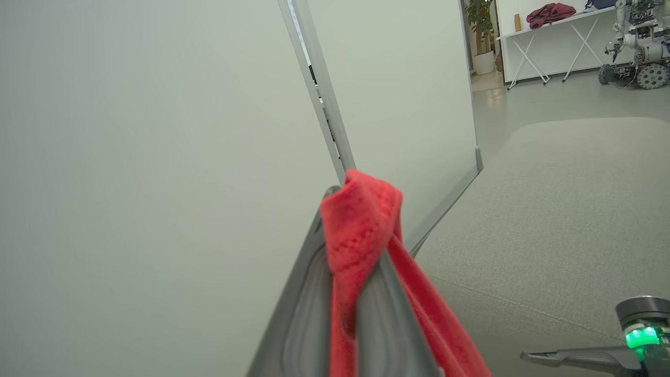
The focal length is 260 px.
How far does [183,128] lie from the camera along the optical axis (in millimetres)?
490

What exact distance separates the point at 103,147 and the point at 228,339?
0.481 metres

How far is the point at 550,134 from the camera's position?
1.018m

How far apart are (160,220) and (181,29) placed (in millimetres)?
364

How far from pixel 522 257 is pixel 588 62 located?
4.199 metres

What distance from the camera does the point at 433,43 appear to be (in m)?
1.096

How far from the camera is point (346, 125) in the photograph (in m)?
0.795

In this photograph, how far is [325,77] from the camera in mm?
727

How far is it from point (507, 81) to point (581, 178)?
4.092 metres

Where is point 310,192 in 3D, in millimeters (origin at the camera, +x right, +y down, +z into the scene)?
(-72, 36, 721)

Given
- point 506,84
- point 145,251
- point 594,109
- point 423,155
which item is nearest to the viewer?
point 145,251

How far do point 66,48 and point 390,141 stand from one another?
0.849m

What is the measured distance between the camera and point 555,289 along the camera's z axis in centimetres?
45.5

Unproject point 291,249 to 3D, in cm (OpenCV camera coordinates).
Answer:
(-12.0, 18.9, 69.0)

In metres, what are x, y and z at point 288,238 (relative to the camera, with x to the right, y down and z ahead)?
(-0.125, 0.157, 0.682)

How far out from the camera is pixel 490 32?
4.189 m

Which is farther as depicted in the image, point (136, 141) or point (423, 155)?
point (423, 155)

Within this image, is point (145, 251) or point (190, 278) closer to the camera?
point (145, 251)

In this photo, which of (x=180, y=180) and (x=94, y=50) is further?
(x=180, y=180)

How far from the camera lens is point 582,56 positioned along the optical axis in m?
3.136

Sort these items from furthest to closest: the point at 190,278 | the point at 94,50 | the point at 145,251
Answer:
the point at 190,278, the point at 145,251, the point at 94,50

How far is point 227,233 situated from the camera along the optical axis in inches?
22.51

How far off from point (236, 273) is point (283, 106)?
16.45 inches
